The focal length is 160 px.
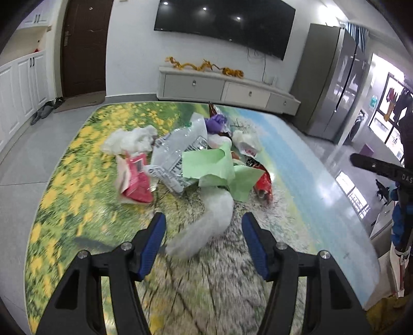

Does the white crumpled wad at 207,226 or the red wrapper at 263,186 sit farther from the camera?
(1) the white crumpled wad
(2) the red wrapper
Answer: (2) the red wrapper
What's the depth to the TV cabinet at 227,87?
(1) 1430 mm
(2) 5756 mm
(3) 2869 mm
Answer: (1) 1430 mm
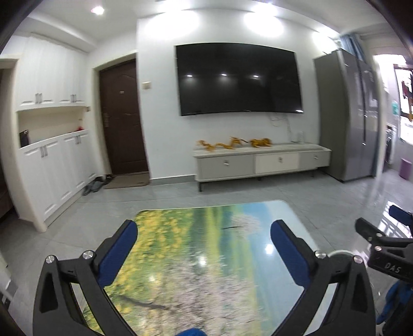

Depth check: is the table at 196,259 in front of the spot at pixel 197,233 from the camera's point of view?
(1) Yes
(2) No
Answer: (1) Yes
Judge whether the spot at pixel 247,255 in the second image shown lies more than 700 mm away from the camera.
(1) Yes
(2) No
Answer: (2) No
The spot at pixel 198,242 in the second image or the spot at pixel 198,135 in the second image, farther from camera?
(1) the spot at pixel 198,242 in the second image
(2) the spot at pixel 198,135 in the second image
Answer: (2) the spot at pixel 198,135 in the second image
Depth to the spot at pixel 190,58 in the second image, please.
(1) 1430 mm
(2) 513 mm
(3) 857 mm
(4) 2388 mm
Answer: (1) 1430 mm
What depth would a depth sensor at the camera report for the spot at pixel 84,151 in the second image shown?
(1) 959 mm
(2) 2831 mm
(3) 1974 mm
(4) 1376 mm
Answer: (3) 1974 mm
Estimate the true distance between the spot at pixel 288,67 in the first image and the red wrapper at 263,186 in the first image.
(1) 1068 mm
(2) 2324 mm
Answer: (2) 2324 mm
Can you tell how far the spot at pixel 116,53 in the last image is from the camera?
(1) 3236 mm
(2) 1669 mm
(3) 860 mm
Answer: (2) 1669 mm
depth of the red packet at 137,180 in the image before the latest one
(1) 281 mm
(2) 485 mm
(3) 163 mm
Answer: (3) 163 mm
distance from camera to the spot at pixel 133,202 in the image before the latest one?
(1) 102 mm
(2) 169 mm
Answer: (2) 169 mm
